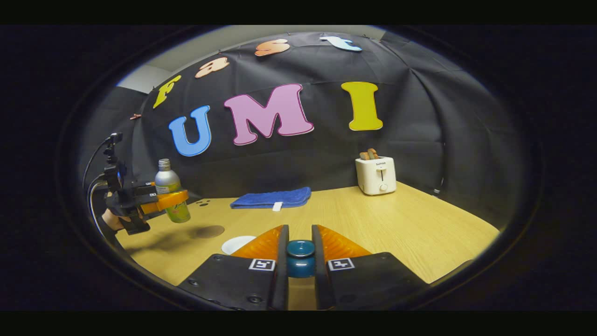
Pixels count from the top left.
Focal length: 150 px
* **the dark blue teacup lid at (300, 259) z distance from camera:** 0.089 m
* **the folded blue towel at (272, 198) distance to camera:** 0.635 m
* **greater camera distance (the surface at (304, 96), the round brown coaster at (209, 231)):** The surface at (304, 96)
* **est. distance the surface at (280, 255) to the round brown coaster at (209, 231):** 0.432 m
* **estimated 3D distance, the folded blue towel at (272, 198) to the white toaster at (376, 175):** 0.439 m
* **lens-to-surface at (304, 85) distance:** 0.498 m
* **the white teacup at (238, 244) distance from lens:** 0.246 m
